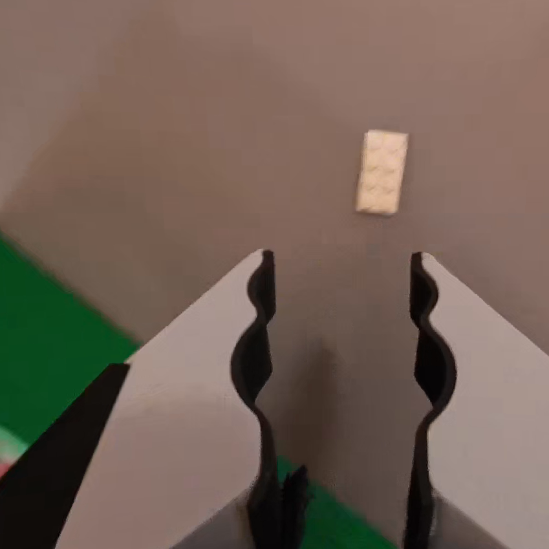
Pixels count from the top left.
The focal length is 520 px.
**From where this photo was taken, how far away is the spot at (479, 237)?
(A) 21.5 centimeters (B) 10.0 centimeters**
(A)

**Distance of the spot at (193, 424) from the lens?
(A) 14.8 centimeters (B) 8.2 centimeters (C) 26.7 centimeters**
(B)

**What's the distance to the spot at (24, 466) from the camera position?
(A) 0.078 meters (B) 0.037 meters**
(A)

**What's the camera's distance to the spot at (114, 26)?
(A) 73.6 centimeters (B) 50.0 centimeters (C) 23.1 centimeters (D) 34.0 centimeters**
(C)

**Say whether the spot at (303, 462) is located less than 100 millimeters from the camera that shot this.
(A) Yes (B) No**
(B)

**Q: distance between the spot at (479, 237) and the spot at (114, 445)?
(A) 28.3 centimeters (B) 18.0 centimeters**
(B)

